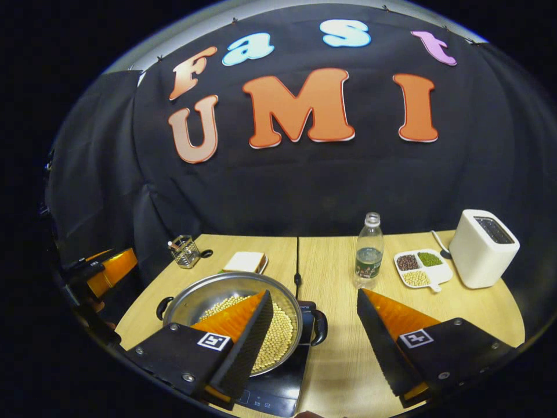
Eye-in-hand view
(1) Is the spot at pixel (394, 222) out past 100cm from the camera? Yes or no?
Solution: No
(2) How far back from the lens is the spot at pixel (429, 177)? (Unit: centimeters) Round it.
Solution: 49
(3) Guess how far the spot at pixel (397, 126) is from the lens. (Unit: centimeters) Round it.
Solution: 45
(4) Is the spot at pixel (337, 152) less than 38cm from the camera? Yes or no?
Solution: No
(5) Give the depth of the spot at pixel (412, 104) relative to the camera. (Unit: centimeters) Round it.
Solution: 39
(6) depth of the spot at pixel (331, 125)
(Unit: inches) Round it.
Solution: 20
